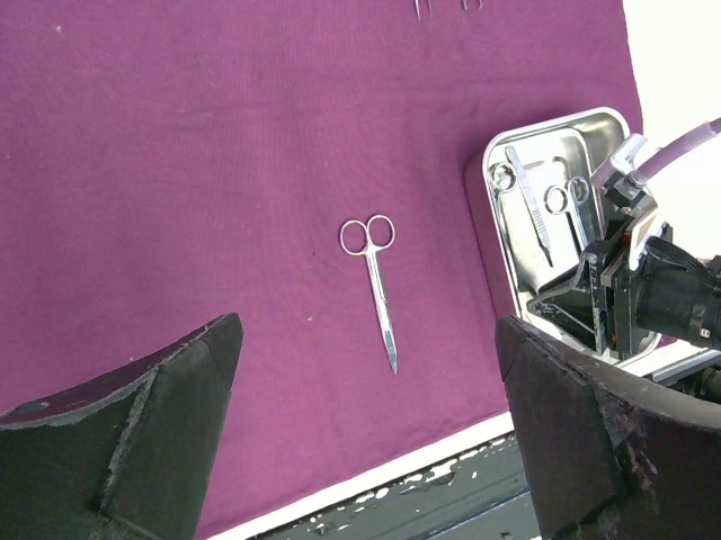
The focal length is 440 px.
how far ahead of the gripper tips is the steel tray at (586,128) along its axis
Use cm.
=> roughly 29.8 cm
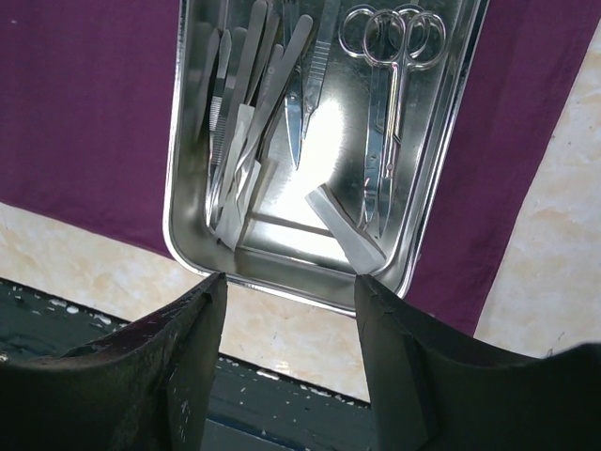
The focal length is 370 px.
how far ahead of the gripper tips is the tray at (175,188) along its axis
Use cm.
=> roughly 9.3 cm
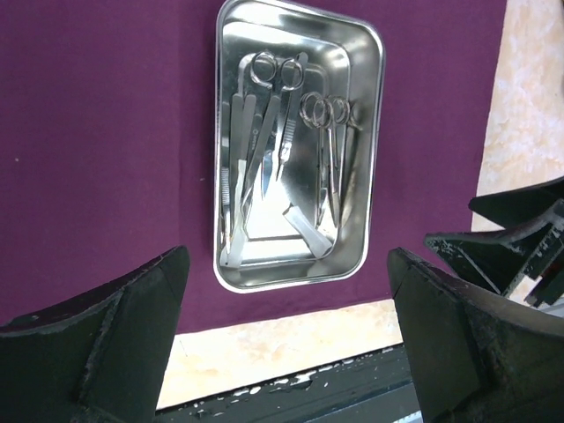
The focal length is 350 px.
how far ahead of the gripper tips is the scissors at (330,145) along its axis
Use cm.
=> roughly 20.4 cm
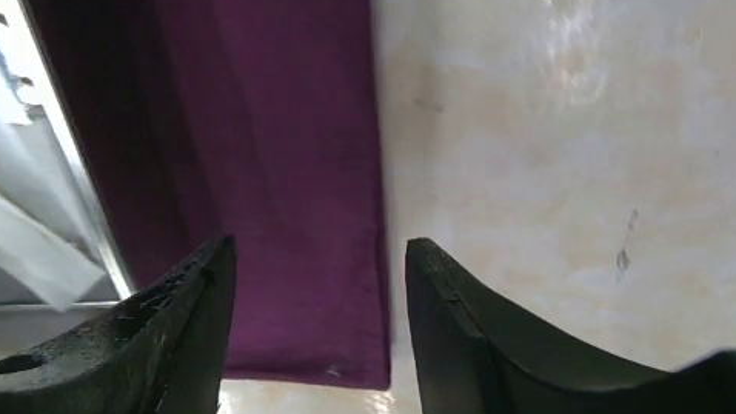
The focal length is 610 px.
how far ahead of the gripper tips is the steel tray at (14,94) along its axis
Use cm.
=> roughly 4.7 cm
